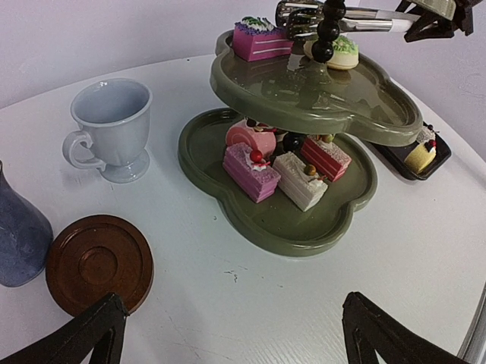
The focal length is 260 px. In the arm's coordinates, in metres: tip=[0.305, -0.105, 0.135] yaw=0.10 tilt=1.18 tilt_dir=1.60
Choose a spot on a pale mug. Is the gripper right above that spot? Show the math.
Pale mug: at (114, 125)
Spot straight below the gripper: (211, 341)
Gap right in the image ≈ -0.103 m
Gap up in the image ≈ 0.153 m
Image right, in the arm's axes = (cos(yaw), sin(yaw)) = (cos(0.10), sin(0.10)) = (0.995, 0.100)
Image up, in the arm's axes = (-sin(yaw), cos(yaw)) = (-0.100, 0.995)
Move = gap right × image right + gap up × image up = -0.103 × (0.995, 0.100) + 0.153 × (-0.100, 0.995) = (-0.118, 0.142) m
Goal = tip + move = (0.305, -0.105) + (-0.118, 0.142) = (0.187, 0.037) m
Distance to move = √((-0.118)² + 0.142²) = 0.185 m
Lined up (within 0.02 m)? 0.185 ≥ 0.02, so no
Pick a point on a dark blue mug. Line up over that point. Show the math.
Dark blue mug: at (19, 227)
Spot straight below the gripper: (211, 341)
Gap right in the image ≈ -0.184 m
Gap up in the image ≈ 0.060 m
Image right, in the arm's axes = (cos(yaw), sin(yaw)) = (cos(0.10), sin(0.10)) = (0.995, 0.100)
Image up, in the arm's axes = (-sin(yaw), cos(yaw)) = (-0.100, 0.995)
Move = gap right × image right + gap up × image up = -0.184 × (0.995, 0.100) + 0.060 × (-0.100, 0.995) = (-0.189, 0.041) m
Goal = tip + move = (0.305, -0.105) + (-0.189, 0.041) = (0.116, -0.064) m
Distance to move = √((-0.189)² + 0.041²) = 0.193 m
Lined up before moving (within 0.02 m)? 0.193 ≥ 0.02, so no
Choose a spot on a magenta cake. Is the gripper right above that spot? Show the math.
Magenta cake: at (261, 39)
Spot straight below the gripper: (211, 341)
Gap right in the image ≈ 0.023 m
Gap up in the image ≈ 0.238 m
Image right, in the arm's axes = (cos(yaw), sin(yaw)) = (cos(0.10), sin(0.10)) = (0.995, 0.100)
Image up, in the arm's axes = (-sin(yaw), cos(yaw)) = (-0.100, 0.995)
Move = gap right × image right + gap up × image up = 0.023 × (0.995, 0.100) + 0.238 × (-0.100, 0.995) = (-0.001, 0.239) m
Goal = tip + move = (0.305, -0.105) + (-0.001, 0.239) = (0.304, 0.134) m
Distance to move = √((-0.001)² + 0.239²) = 0.239 m
Lined up (within 0.02 m)? 0.239 ≥ 0.02, so no
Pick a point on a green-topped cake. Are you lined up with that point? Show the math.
Green-topped cake: at (339, 51)
Spot straight below the gripper: (211, 341)
Gap right in the image ≈ 0.113 m
Gap up in the image ≈ 0.248 m
Image right, in the arm's axes = (cos(yaw), sin(yaw)) = (cos(0.10), sin(0.10)) = (0.995, 0.100)
Image up, in the arm's axes = (-sin(yaw), cos(yaw)) = (-0.100, 0.995)
Move = gap right × image right + gap up × image up = 0.113 × (0.995, 0.100) + 0.248 × (-0.100, 0.995) = (0.088, 0.258) m
Goal = tip + move = (0.305, -0.105) + (0.088, 0.258) = (0.393, 0.153) m
Distance to move = √(0.088² + 0.258²) = 0.273 m
Lined up (within 0.02 m)? 0.273 ≥ 0.02, so no
